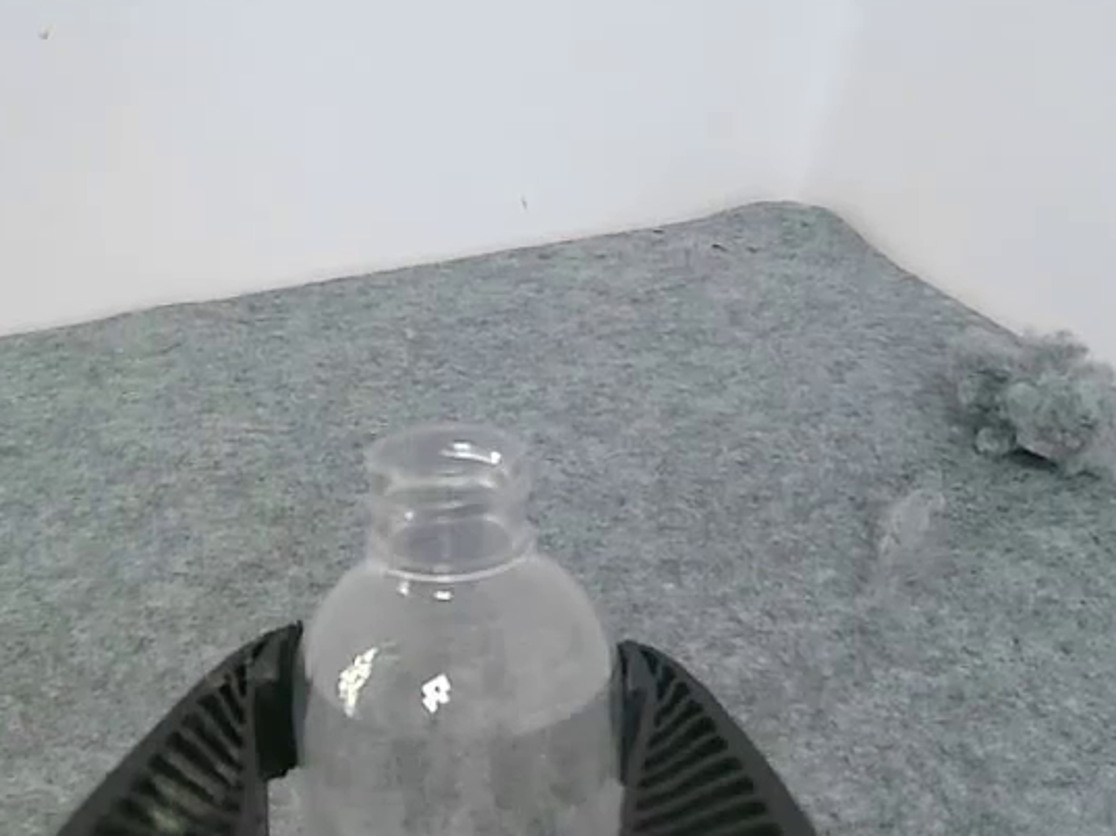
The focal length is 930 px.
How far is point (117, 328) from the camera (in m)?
0.430
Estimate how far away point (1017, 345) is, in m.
0.414
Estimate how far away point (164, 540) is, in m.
0.326
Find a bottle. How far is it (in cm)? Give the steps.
Position in the image: (459, 689)
Opposite edges: (297, 697), (617, 697)
Span in the image = 617 − 297 = 320 px
Real span ≈ 4.1 cm
Depth = focal length × real span / span in the image = 930 × 4.1 / 320 = 11.9 cm
